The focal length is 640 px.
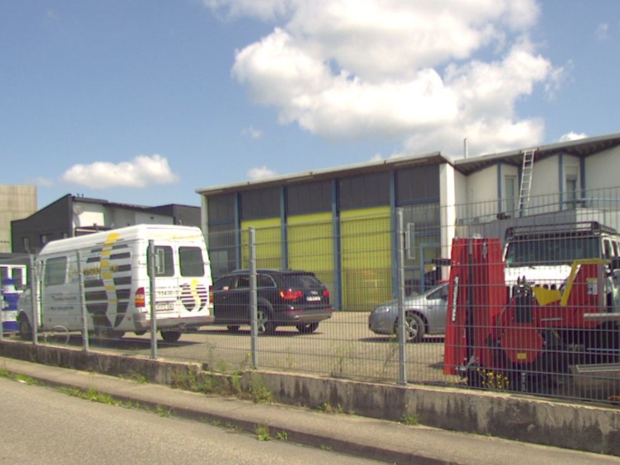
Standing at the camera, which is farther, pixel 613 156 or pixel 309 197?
pixel 309 197

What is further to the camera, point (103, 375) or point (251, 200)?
point (251, 200)

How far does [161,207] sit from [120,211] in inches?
255

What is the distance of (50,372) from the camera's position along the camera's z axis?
39.6ft

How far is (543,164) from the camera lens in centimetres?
2474

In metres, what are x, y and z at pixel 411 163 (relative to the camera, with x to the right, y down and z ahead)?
(4.25, -2.76, 26.66)

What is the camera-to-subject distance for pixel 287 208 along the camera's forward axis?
31177 mm

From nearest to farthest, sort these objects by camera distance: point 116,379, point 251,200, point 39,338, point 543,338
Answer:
point 543,338, point 116,379, point 39,338, point 251,200

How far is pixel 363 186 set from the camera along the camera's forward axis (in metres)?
30.6

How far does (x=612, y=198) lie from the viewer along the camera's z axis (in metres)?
20.7

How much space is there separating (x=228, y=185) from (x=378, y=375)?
2645 centimetres

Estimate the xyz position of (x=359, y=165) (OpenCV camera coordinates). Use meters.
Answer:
(2.16, -2.80, 27.89)

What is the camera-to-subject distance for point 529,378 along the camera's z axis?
230 inches

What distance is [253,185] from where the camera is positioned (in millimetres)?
31700

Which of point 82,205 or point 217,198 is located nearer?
point 217,198

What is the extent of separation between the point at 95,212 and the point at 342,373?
48.3m

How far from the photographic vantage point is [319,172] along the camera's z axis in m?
29.1

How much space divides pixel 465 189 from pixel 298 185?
802 cm

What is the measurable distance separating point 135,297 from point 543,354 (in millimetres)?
9298

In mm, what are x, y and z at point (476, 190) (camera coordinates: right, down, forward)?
(7056, -1700, 26819)

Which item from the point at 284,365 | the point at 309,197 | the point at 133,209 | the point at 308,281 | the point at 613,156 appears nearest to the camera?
the point at 308,281

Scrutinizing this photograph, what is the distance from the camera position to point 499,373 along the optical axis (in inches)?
282

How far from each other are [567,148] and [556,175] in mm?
1075
